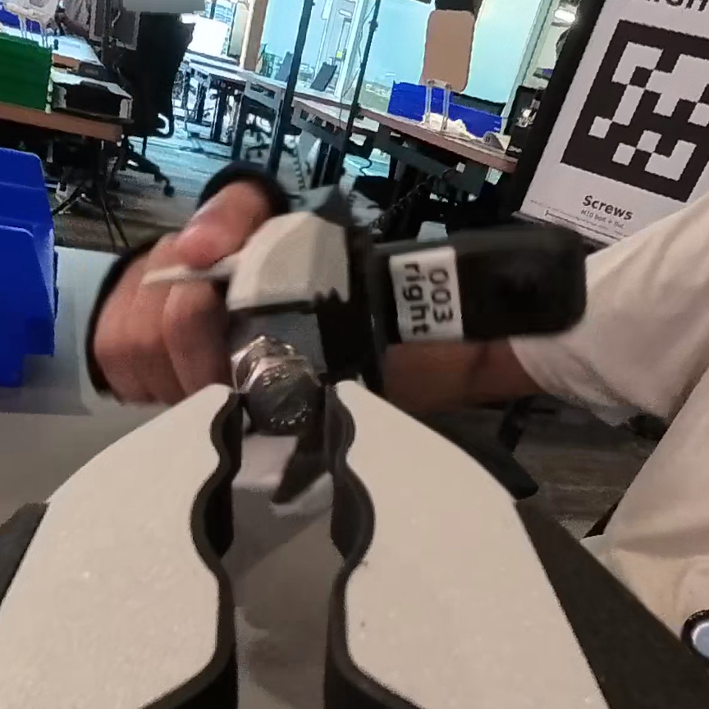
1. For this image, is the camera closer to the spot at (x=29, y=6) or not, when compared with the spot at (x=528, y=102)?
Yes.
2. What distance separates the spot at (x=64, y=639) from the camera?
~67 mm.
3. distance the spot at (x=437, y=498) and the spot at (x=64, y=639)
~53 mm.
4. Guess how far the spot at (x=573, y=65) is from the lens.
~840 mm.
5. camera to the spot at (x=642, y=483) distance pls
~473 mm.
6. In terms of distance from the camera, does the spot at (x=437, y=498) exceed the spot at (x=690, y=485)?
No.
